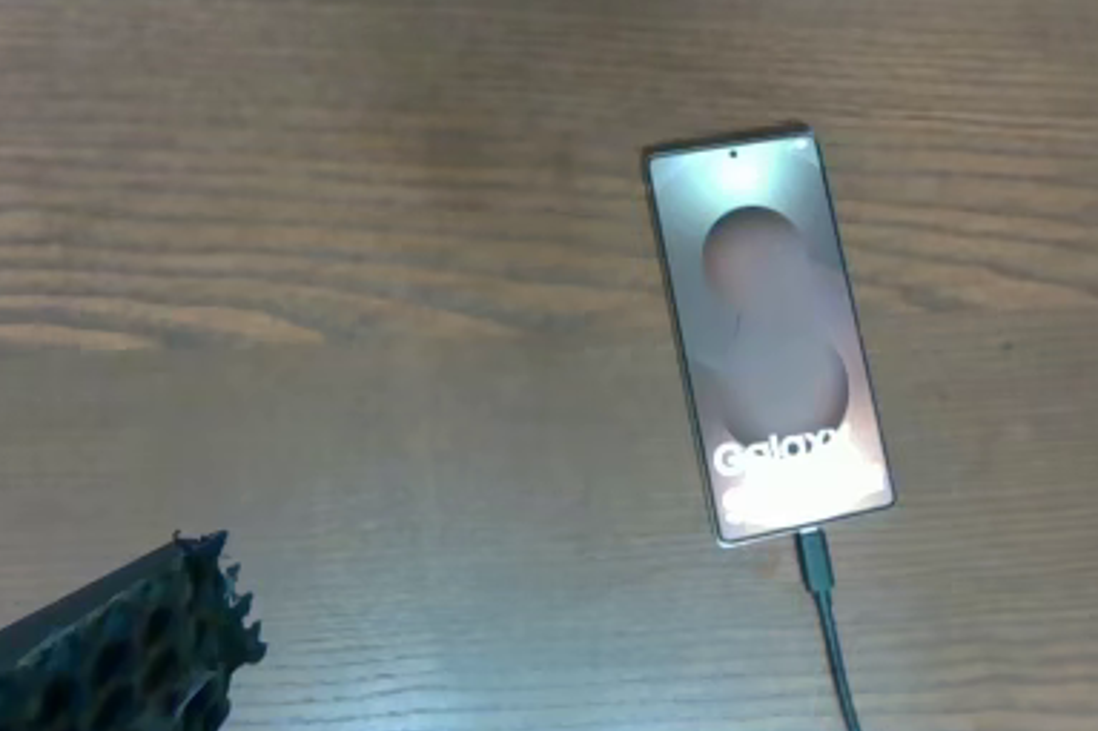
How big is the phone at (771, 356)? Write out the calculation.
Real size ≈ 16.3 cm
Edge pixels: (723, 138), (808, 524)
Size in the image = sqrt((808 - 723)^2 + (524 - 138)^2) = 395 px
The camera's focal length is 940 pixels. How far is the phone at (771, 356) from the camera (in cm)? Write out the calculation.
Depth = focal length * real size / size in the image = 940 * 16.3 / 395 = 38.8 cm
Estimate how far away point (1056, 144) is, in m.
0.436
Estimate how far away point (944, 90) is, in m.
0.430
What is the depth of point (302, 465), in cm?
35.1
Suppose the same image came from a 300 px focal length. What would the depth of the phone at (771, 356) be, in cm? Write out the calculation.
Depth = focal length * real size / size in the image = 300 * 16.3 / 395 = 12.4 cm
